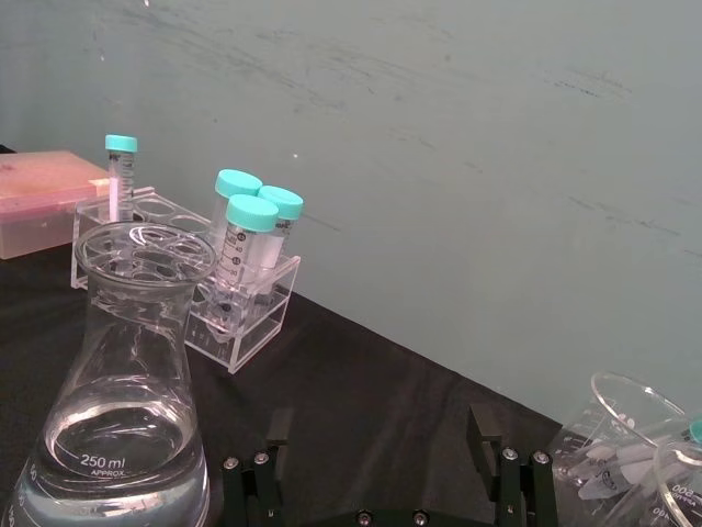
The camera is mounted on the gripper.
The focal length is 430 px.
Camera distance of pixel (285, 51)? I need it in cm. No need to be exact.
64 centimetres
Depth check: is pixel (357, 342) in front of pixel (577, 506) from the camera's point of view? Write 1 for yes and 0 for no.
0
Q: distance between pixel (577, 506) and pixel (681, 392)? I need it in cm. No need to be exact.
44 centimetres
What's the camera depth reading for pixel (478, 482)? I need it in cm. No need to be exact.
32 centimetres
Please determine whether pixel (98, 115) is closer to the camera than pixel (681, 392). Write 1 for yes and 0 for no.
0
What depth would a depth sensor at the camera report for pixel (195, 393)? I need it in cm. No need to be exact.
30 centimetres
